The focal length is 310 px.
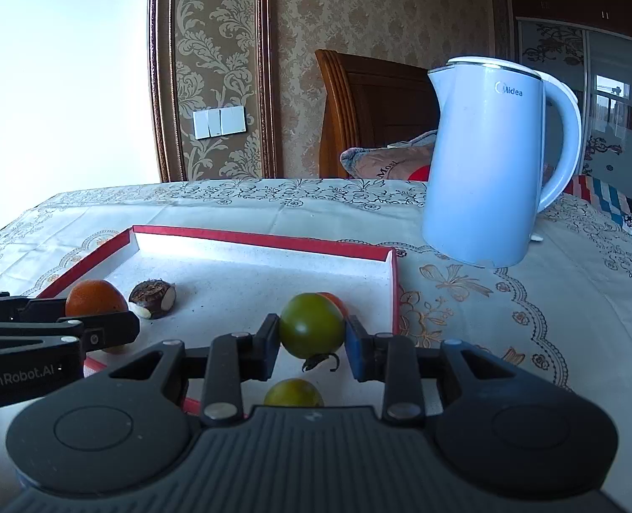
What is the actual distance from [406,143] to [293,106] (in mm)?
547

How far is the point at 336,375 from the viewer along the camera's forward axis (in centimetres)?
20.6

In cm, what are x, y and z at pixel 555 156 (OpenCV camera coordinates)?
(255.1, -103.1, 248.2)

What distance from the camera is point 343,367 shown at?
21.2 cm

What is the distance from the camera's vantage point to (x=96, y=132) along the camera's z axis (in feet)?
2.33

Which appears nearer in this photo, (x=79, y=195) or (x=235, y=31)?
(x=79, y=195)

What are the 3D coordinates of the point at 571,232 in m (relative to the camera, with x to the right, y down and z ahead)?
(0.425, -0.035, 0.392)

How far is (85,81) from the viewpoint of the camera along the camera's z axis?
0.62 m

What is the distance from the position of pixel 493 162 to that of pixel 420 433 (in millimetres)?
316

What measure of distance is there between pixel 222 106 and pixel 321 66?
1.447 ft

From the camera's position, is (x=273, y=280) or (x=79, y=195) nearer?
(x=273, y=280)

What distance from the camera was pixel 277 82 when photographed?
3.289 ft

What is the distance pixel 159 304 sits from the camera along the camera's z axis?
245 mm

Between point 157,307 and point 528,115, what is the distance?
40.7 centimetres

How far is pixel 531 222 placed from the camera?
312 mm

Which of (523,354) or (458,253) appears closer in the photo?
(523,354)

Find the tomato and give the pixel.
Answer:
(311, 325)

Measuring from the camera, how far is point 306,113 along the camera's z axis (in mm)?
1140
